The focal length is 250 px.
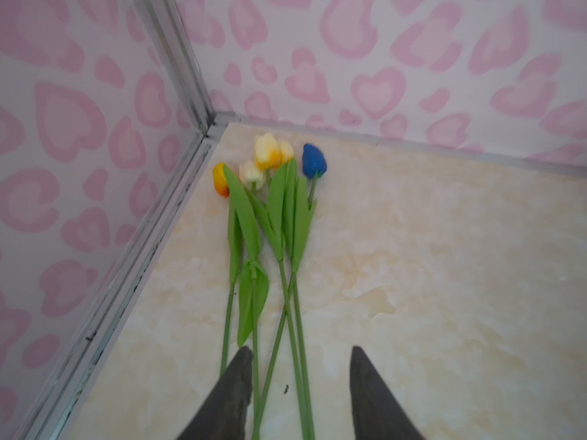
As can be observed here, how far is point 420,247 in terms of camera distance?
0.29 metres

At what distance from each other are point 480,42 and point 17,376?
60.4cm

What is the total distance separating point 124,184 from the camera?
34.5 centimetres

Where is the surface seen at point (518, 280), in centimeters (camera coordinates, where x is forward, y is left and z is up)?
(27.1, -25.4, -6.3)

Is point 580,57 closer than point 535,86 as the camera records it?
Yes

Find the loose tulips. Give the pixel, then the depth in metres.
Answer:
(248,221), 0.285 metres

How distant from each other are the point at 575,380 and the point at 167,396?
389 mm

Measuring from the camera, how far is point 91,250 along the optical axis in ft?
1.04

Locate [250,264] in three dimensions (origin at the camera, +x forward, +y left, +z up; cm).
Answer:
(28.2, 4.9, -4.8)

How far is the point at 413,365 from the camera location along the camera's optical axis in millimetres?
240

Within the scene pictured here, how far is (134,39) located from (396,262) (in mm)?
414

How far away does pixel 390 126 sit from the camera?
38.4cm

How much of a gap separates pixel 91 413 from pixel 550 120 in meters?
0.61

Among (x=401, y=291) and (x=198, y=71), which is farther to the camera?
(x=198, y=71)

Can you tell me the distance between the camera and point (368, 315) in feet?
0.86

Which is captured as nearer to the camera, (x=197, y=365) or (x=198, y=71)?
(x=197, y=365)

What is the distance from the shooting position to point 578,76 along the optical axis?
0.889 ft

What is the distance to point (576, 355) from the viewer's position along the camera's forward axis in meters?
0.23
